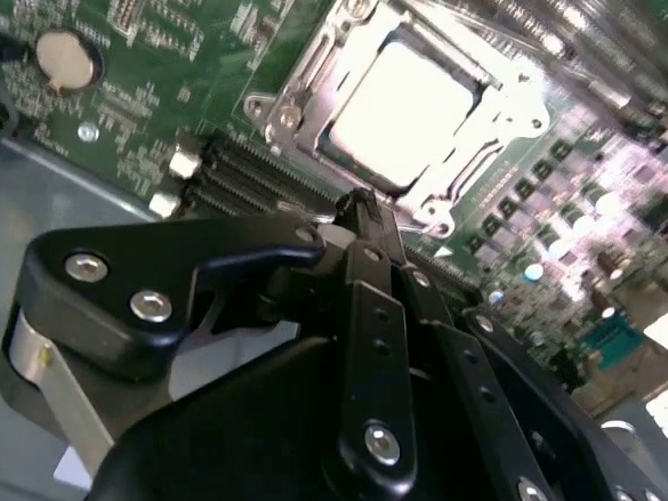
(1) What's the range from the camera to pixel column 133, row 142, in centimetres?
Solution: 18.6
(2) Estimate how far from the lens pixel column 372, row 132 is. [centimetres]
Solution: 17.3
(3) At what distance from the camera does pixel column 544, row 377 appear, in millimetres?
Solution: 109
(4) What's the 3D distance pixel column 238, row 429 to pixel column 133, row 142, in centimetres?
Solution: 15.6
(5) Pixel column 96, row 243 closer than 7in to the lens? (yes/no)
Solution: yes
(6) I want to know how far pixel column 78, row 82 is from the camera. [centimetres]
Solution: 16.8
